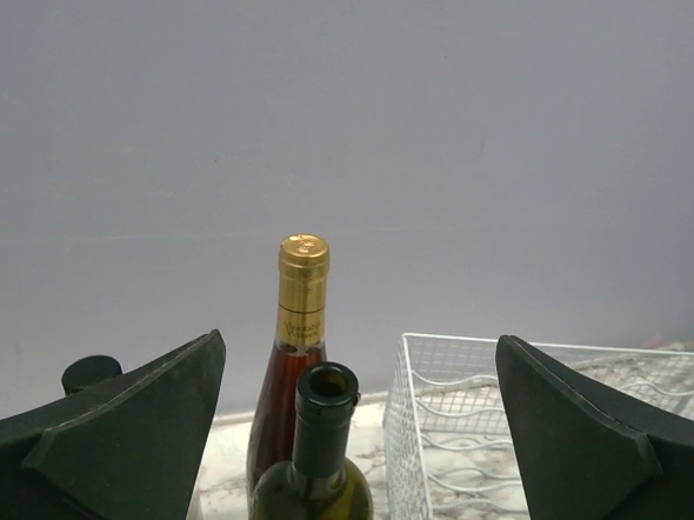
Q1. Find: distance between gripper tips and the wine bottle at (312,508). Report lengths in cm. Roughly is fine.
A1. 15 cm away.

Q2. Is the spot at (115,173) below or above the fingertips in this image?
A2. The spot at (115,173) appears above the fingertips in the image.

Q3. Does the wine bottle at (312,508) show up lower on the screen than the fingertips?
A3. Yes.

